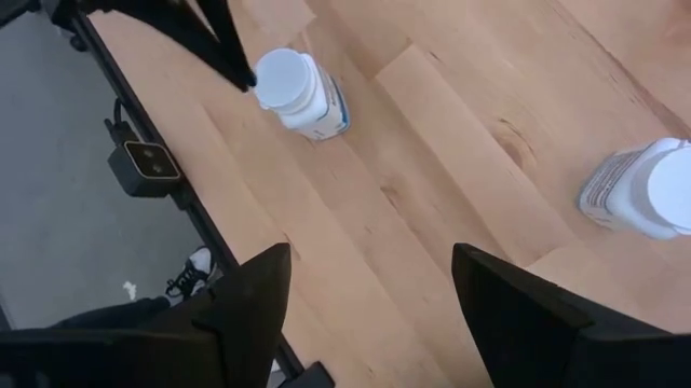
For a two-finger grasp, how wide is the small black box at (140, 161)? Around 2.1 inches
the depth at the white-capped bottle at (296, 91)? Around 8.6 inches
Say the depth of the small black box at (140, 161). Around 12.3 inches
